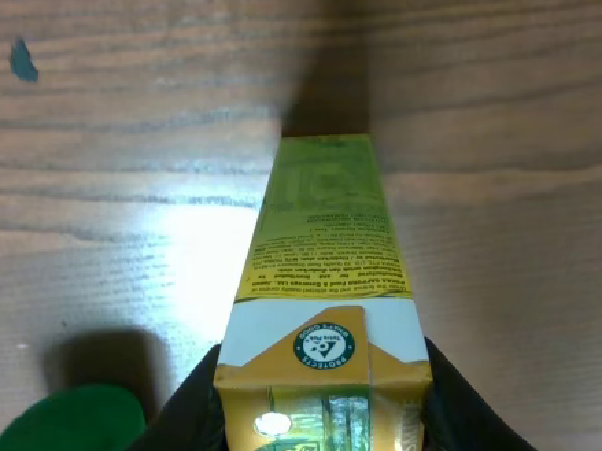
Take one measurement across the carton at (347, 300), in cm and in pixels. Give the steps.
Physical span ≈ 3.6 cm
Endpoints: (236, 300), (412, 300)
Apparent span = 412 − 236 = 176 px
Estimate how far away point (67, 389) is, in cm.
23.8
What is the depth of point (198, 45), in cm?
17.8
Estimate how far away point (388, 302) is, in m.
0.090
